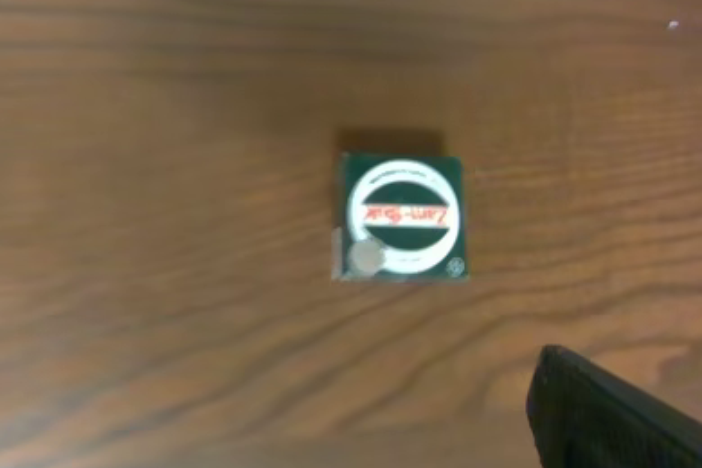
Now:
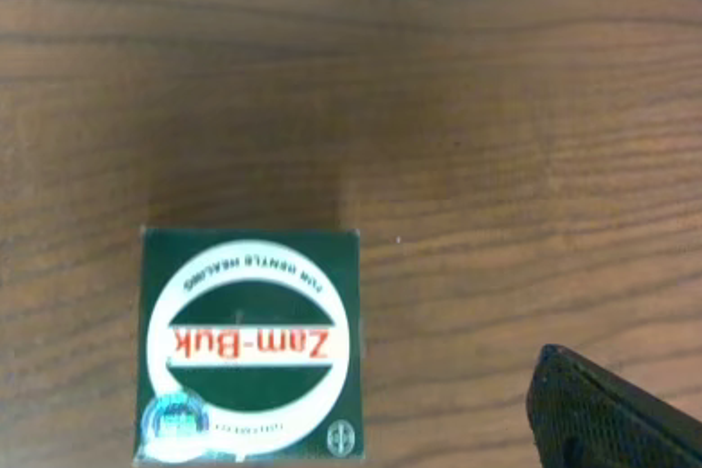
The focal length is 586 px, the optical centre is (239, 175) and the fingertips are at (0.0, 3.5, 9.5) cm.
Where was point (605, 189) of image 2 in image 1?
[602, 144]
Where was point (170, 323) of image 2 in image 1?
[362, 201]
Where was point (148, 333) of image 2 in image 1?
[351, 207]
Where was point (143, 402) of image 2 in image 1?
[348, 244]
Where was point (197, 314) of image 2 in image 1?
[376, 197]
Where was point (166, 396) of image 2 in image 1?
[361, 240]
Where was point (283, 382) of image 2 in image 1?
[423, 235]
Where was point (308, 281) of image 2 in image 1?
[435, 183]
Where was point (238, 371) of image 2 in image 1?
[399, 228]
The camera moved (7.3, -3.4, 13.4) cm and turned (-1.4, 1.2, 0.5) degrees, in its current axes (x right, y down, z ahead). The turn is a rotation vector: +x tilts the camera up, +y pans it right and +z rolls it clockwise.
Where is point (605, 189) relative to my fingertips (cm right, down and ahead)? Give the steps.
In image 1: (602, 144)
Lens distortion: small
Corrected for the turn = (602, 144) rotated by (1.4, -1.2, -0.5) degrees = (585, 127)
Parallax in y = 127 - 189 = -62 px
Pixels from centre = 127 - 175 = -48 px
Depth = (focal length · move down - pixels from centre · move ahead) / parallax = (586 · (-3.4) - (-48) · 13.4) / (-62) = (-1992.4 - (-643.2)) / (-62) = -1349.2 / (-62) = 21.8 cm
Right of the camera ≈ 13.8 cm
Down from the camera ≈ 0.5 cm
From the fingertips = (right, down, depth) - fingertips = (13.8, 0.5, 21.8) - (0.0, 3.5, 9.5) = (13.8, -3.0, 12.3) cm
Between the fingers? no
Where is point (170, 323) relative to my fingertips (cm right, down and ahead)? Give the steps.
In image 1: (362, 201)
Lens distortion: small
Corrected for the turn = (362, 201) rotated by (1.4, -1.2, -0.5) degrees = (349, 186)
Parallax in x = 349 - 170 = 179 px
Pixels from centre = 349 - 239 = 110 px
Depth = (focal length · move right - pixels from centre · move ahead) / parallax = (586 · 7.3 - 110 · 13.4) / 179 = (4277.8 - 1474) / 179 = 2803.8 / 179 = 15.7 cm
Right of the camera = (x - centre x) · depth / focal length = (170 - 239) · 15.7 / 586 = -1.8 cm
Down from the camera = (y - centre y) · depth / focal length = (323 - 175) · 15.7 / 586 = 4.0 cm
From the fingertips = (right, down, depth) - fingertips = (-1.8, 4.0, 15.7) - (0.0, 3.5, 9.5) = (-1.8, 0.5, 6.2) cm
Between the fingers? no
